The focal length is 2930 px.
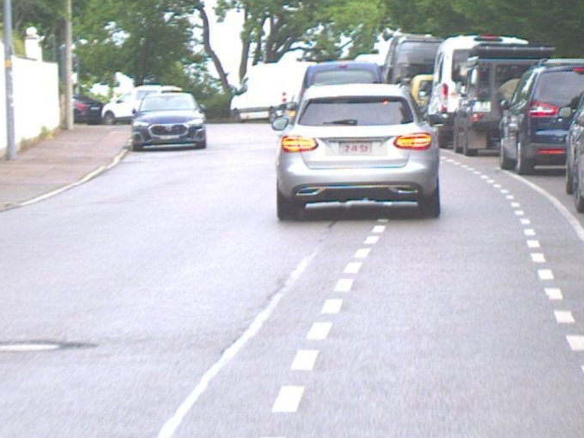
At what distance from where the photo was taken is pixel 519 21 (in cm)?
6723

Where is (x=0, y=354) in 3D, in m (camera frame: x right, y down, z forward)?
(-1.64, 0.76, 16.40)

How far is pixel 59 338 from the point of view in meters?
17.5

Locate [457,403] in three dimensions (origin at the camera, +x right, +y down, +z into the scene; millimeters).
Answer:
(769, 850, 13714)

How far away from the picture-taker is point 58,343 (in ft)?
55.7

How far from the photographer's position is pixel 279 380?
581 inches

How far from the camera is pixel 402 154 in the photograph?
30615 mm

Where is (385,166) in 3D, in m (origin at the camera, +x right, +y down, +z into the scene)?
(0.98, -0.55, 30.60)

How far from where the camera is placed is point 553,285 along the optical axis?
2166 centimetres

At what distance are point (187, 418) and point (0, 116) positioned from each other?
44.9 metres

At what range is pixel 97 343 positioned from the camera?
55.8 feet

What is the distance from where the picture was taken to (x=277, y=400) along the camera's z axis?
45.6 feet

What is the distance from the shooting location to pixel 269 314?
18958 mm
